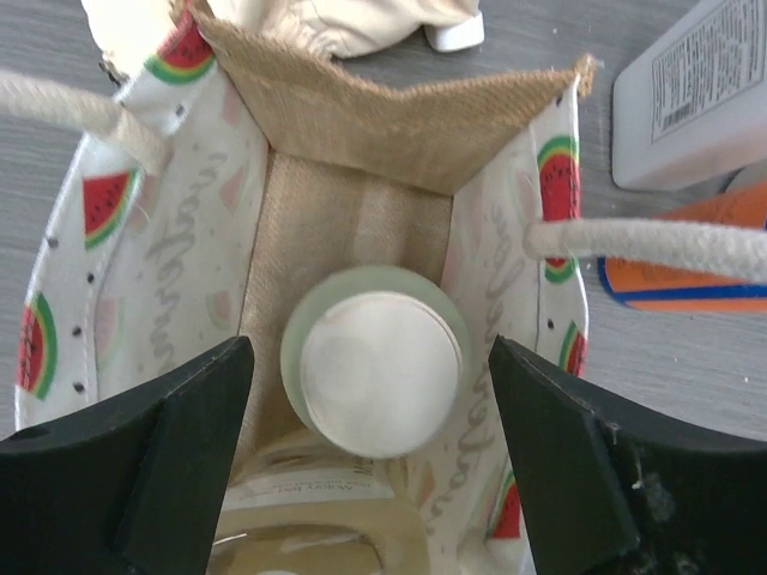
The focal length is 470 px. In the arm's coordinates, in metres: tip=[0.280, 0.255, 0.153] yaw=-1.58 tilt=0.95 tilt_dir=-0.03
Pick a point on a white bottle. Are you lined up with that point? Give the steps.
White bottle: pixel (690, 98)
Where the gripper would land if lowered straight down: (370, 349)
Error right in the image ≈ 0.156 m
Error up in the image ≈ 0.116 m
Image right, in the arm's axes = (cos(yaw), sin(yaw)) = (cos(-1.58), sin(-1.58)) = (-0.009, -1.000)
Image up, in the arm's axes = (-sin(yaw), cos(yaw)) = (1.000, -0.009)
Move = error right × image right + error up × image up = 0.156 × (-0.009, -1.000) + 0.116 × (1.000, -0.009) = (0.115, -0.157) m
New position = tip + move = (0.280, 0.255) + (0.115, -0.157) = (0.395, 0.098) m
Distance to move = √(0.115² + (-0.157)²) = 0.195 m
Lined up (within 0.02 m)? 0.195 ≥ 0.02, so no
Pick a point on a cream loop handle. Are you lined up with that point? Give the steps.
Cream loop handle: pixel (46, 101)
Where the gripper would land if lowered straight down: (370, 349)
Error right in the image ≈ -0.084 m
Error up in the image ≈ 0.064 m
Image right, in the arm's axes = (cos(yaw), sin(yaw)) = (cos(-1.58), sin(-1.58)) = (-0.009, -1.000)
Image up, in the arm's axes = (-sin(yaw), cos(yaw)) = (1.000, -0.009)
Move = error right × image right + error up × image up = -0.084 × (-0.009, -1.000) + 0.064 × (1.000, -0.009) = (0.065, 0.083) m
New position = tip + move = (0.280, 0.255) + (0.065, 0.083) = (0.345, 0.338) m
Distance to move = √(0.065² + 0.083²) = 0.105 m
Lined up (within 0.02 m)? 0.105 ≥ 0.02, so no
